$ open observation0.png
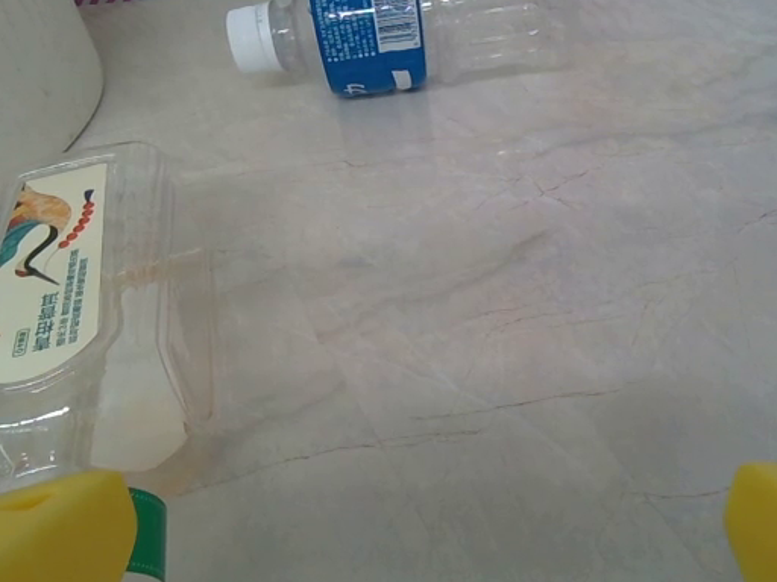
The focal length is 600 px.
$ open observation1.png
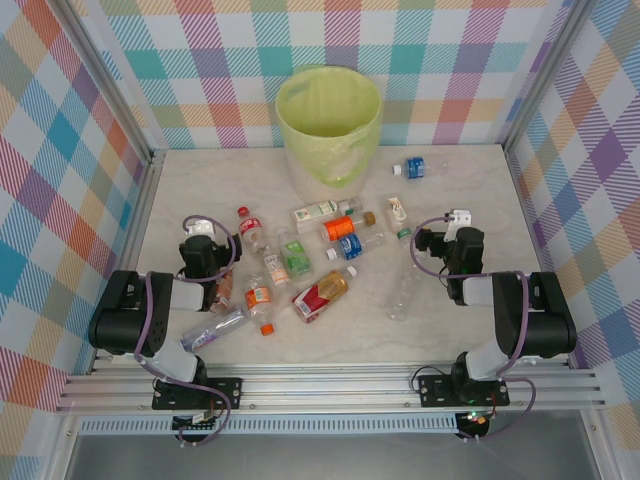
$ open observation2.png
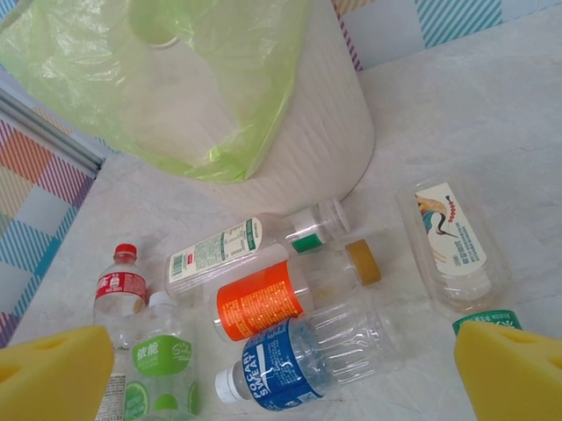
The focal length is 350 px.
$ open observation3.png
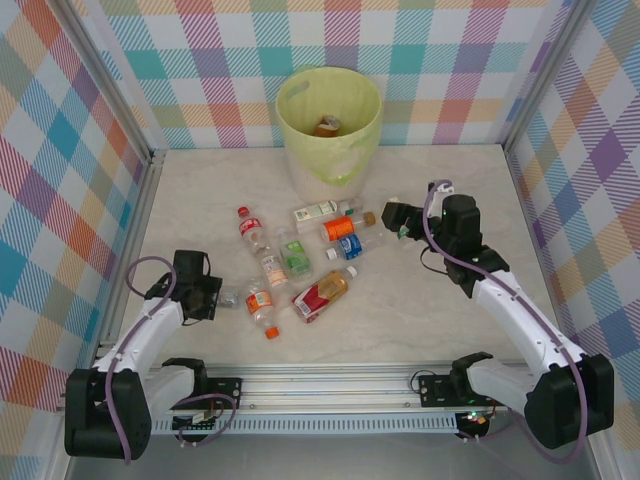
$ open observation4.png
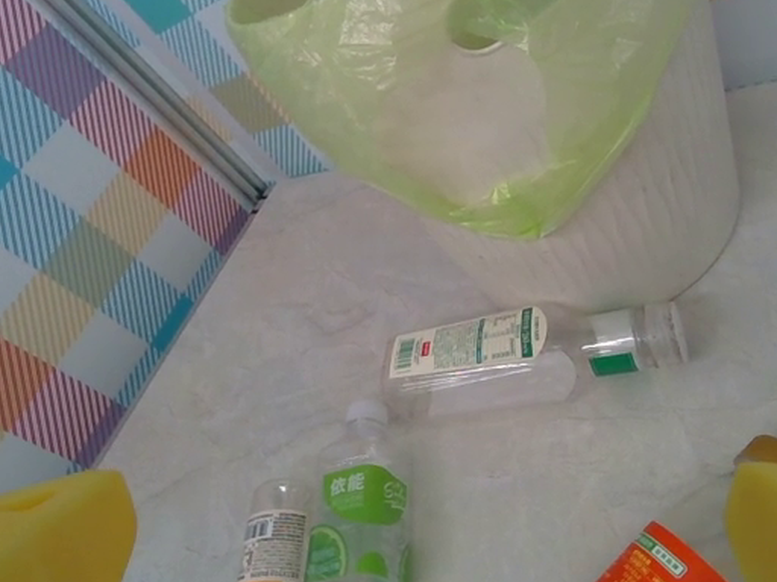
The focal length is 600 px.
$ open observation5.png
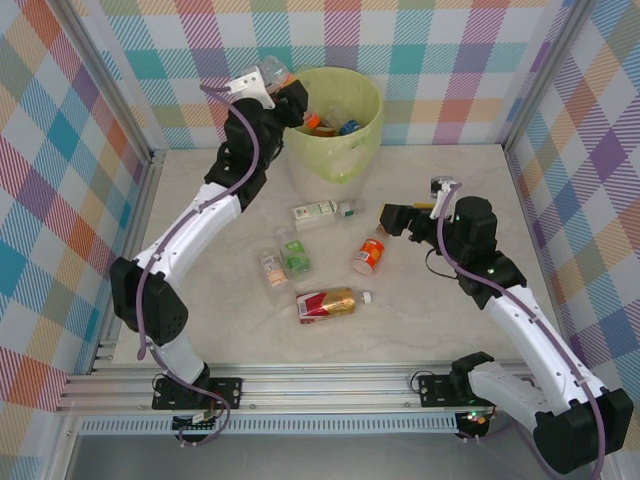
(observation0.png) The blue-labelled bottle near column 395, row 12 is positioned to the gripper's left.
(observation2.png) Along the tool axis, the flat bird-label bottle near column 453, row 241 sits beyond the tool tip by 5.7 inches.
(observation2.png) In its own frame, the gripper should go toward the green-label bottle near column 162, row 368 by 4.5 inches to the left and 8.4 inches down.
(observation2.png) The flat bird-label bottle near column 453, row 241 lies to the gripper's right.
